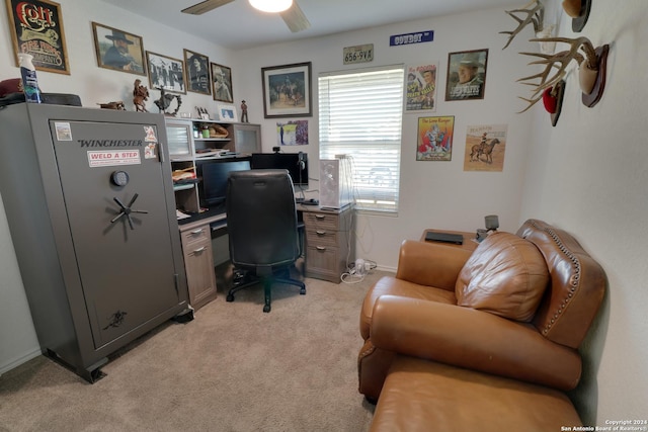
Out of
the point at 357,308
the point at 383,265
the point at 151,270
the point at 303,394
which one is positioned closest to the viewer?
the point at 303,394

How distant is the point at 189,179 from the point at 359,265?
73.1 inches

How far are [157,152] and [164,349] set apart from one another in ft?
4.38

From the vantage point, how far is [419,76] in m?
2.72

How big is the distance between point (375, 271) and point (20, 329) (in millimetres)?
2822

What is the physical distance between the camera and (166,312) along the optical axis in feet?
7.11

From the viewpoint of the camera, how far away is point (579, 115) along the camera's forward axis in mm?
1392

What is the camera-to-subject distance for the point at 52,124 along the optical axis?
1.50 m

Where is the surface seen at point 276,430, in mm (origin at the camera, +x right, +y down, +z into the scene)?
(-226, 1032, 1431)

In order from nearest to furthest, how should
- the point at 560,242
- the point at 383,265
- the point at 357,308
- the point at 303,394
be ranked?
1. the point at 560,242
2. the point at 303,394
3. the point at 357,308
4. the point at 383,265

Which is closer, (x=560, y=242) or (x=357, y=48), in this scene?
(x=560, y=242)

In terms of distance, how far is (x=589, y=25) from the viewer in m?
1.32

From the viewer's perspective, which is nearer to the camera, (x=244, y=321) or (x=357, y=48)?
(x=244, y=321)

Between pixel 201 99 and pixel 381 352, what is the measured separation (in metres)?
2.97

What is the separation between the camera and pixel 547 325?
3.47 ft

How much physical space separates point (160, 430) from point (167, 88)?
105 inches

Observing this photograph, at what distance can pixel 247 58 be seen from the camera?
3418mm

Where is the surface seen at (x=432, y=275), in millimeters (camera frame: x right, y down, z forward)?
(680, 373, 1859)

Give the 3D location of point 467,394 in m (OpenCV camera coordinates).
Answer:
(0.49, 0.61, 1.02)

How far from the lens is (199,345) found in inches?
80.7

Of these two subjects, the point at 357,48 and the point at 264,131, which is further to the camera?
the point at 264,131

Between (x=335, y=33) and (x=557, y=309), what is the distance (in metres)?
2.94

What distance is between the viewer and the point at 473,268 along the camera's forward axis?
1.56 metres
